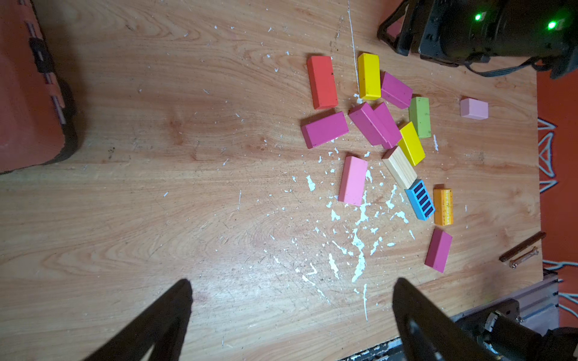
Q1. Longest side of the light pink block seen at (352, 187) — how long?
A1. 2 in

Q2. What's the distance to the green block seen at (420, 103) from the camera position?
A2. 13 in

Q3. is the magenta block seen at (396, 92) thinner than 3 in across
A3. yes

